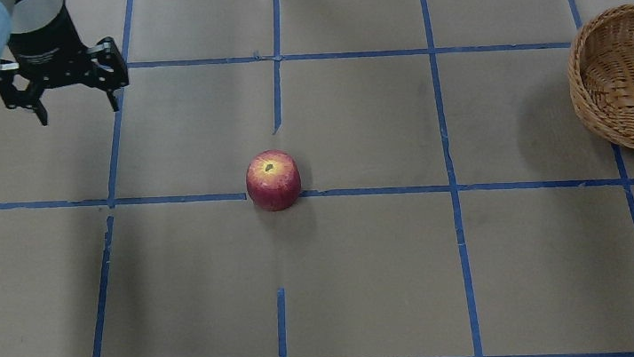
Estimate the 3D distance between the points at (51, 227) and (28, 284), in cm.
8.6
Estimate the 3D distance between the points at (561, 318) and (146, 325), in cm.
53.7
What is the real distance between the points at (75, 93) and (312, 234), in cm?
44.1
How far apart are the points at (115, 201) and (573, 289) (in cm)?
63.4
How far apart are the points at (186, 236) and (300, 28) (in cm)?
39.3
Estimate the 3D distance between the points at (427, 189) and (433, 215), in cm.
3.8
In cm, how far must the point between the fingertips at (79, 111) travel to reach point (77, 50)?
12.2
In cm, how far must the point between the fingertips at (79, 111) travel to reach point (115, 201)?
15.6
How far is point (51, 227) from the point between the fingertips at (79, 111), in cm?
18.8
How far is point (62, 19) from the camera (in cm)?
65.2
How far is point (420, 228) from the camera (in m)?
0.85
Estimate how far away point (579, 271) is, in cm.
81.3
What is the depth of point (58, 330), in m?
0.82
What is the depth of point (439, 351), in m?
0.78
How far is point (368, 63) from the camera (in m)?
0.96
